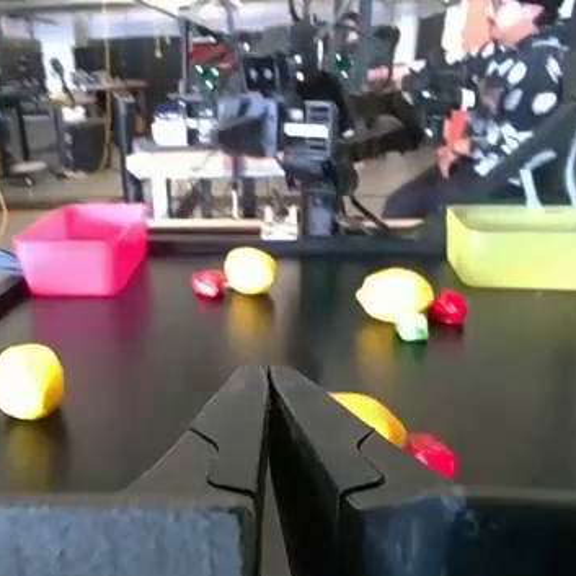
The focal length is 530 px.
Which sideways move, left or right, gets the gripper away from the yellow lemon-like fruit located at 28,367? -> right
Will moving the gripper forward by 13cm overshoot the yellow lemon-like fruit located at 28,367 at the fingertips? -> no
